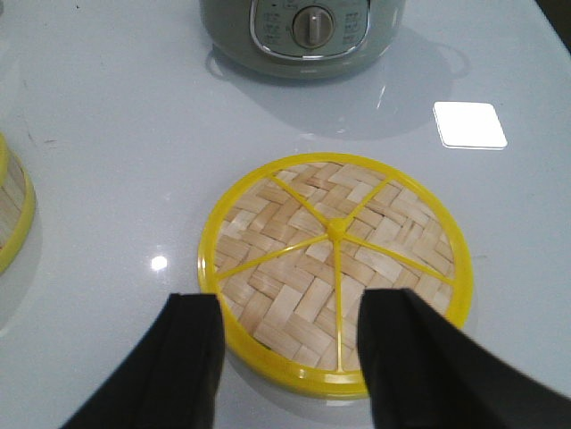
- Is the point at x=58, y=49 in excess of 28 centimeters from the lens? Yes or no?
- Yes
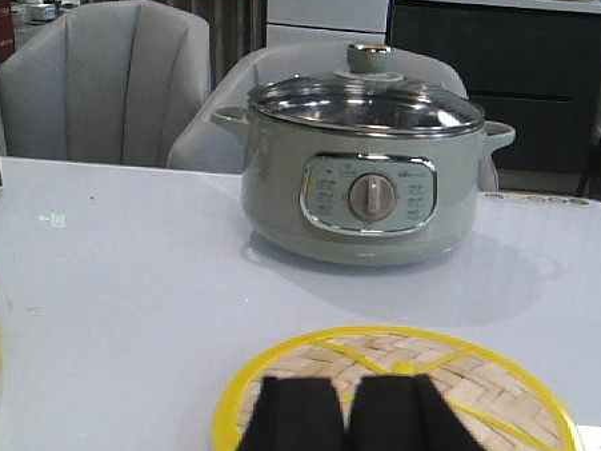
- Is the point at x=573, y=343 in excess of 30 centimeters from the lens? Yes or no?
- Yes
